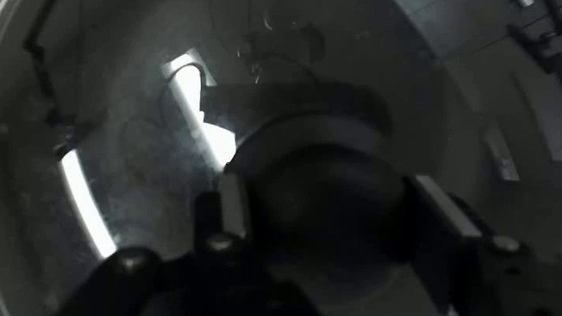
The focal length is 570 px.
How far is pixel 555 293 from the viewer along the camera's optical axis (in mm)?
109

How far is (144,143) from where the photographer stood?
0.725 ft

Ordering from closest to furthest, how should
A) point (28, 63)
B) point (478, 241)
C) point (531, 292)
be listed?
point (531, 292), point (478, 241), point (28, 63)

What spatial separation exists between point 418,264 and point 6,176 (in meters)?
0.154

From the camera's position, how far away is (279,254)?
157 millimetres

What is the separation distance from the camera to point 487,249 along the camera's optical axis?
0.431ft

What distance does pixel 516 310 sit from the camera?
0.336 ft

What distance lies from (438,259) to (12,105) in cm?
16.2

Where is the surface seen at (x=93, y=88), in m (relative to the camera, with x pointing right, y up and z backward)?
(-0.074, 0.028, -0.220)

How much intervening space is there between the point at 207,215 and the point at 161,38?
0.102 m

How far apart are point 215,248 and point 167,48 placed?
0.120 meters

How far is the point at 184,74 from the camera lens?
0.221 metres

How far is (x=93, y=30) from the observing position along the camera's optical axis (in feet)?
0.717

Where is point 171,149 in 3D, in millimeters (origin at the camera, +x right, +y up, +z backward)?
(-43, 3, -220)

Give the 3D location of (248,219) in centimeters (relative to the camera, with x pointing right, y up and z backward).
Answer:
(-0.8, -1.5, -14.1)

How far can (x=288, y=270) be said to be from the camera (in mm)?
157

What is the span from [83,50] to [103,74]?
12mm

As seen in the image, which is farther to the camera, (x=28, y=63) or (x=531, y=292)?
(x=28, y=63)

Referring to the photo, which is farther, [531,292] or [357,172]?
[357,172]

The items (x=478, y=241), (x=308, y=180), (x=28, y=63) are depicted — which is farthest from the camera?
(x=28, y=63)

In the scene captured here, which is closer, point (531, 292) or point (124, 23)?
point (531, 292)

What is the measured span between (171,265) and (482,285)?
2.49 inches

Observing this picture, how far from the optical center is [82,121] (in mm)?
220
